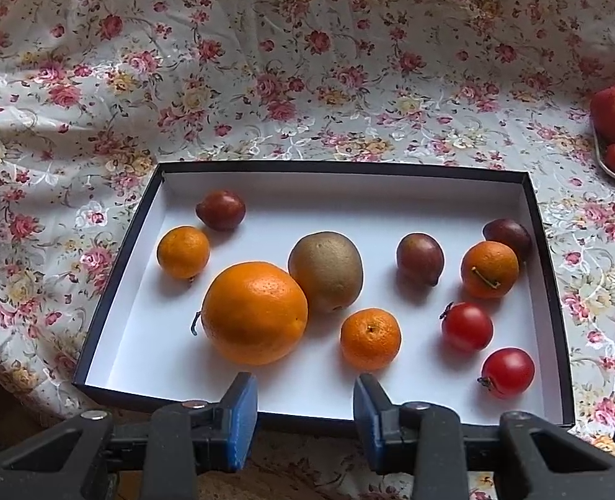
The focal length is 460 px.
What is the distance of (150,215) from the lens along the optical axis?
0.38 meters

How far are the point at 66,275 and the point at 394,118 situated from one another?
0.36m

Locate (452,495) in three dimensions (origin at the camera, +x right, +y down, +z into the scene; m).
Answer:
(0.023, 0.038, 0.063)

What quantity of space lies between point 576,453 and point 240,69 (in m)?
0.47

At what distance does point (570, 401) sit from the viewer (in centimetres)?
23.3

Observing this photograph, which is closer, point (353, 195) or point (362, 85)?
point (353, 195)

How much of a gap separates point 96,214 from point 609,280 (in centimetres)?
45.6

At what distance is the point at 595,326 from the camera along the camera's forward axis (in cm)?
29.9

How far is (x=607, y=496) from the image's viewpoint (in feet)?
0.18

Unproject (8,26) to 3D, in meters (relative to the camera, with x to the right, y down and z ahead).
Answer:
(-0.274, -0.211, 0.327)

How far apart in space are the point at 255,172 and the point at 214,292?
0.451 feet

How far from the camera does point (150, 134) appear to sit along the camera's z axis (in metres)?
0.43

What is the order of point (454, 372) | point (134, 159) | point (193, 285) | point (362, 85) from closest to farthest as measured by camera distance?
point (454, 372)
point (193, 285)
point (134, 159)
point (362, 85)

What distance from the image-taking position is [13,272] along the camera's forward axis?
0.35m

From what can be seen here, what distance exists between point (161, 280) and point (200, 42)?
0.24 meters

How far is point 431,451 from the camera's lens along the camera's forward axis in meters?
0.08

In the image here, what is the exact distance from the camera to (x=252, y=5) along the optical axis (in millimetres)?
436

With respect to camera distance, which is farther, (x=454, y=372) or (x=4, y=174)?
(x=4, y=174)

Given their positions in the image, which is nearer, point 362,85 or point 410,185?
point 410,185

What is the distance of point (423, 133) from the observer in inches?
18.01

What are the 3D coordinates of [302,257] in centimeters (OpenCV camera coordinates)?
(-0.3, 0.5, 30.9)

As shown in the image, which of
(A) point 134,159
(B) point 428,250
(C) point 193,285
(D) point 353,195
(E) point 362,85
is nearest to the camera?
(B) point 428,250

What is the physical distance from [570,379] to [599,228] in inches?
7.15
